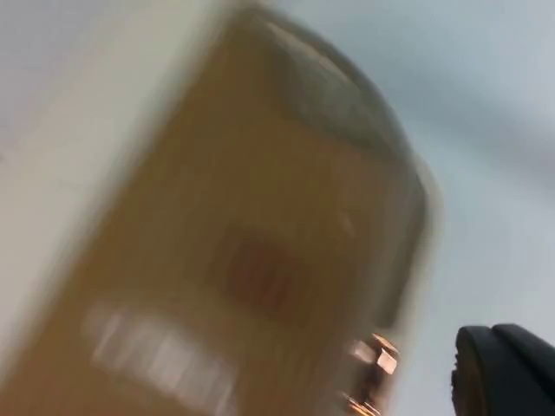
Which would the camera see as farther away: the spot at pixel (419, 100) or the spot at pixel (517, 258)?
the spot at pixel (419, 100)
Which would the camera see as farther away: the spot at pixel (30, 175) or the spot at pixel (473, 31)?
the spot at pixel (473, 31)
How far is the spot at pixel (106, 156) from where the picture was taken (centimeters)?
46.6 cm
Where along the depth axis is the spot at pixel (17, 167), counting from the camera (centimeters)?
47.8 cm
